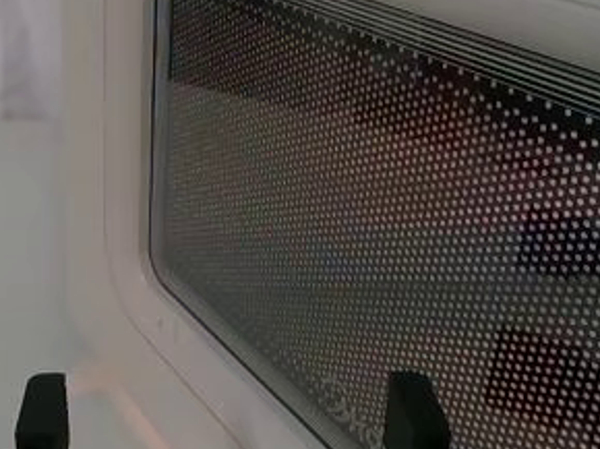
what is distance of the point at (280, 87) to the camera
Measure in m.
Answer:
0.221 meters.
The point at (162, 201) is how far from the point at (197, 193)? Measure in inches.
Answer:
1.0 inches.
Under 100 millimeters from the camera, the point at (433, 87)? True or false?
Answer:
False.
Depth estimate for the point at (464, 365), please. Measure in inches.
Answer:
7.8 inches.
